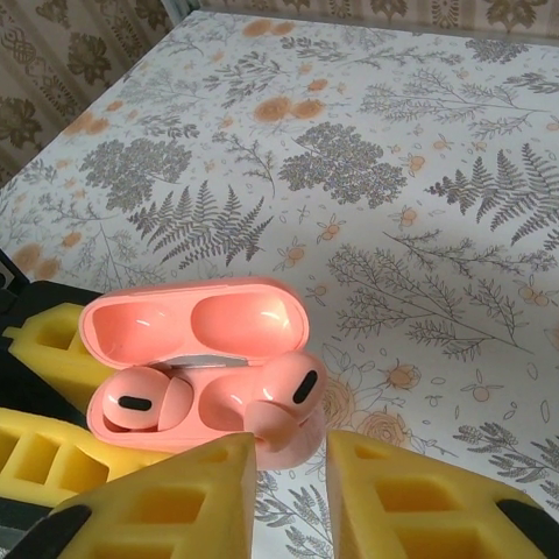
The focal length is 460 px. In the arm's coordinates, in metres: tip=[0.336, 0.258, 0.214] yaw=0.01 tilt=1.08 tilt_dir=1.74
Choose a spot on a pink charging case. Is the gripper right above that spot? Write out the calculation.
Pink charging case: pixel (249, 320)
Going straight down, the gripper lands at: (297, 458)
Offset right in the picture ≈ -0.008 m
Offset up in the picture ≈ 0.029 m
Picture right, in the arm's axes = (cos(yaw), sin(yaw)) = (cos(0.01), sin(0.01)) = (1.000, 0.010)
Picture up, in the arm's axes = (-sin(yaw), cos(yaw)) = (-0.010, 1.000)
Move = offset right × picture right + offset up × picture up = -0.008 × (1.000, 0.010) + 0.029 × (-0.010, 1.000) = (-0.008, 0.029) m
Goal = tip + move = (0.336, 0.258) + (-0.008, 0.029) = (0.328, 0.287) m
Length of the move = √((-0.008)² + 0.029²) = 0.030 m
Lined up (within 0.02 m)? 0.030 ≥ 0.02, so no
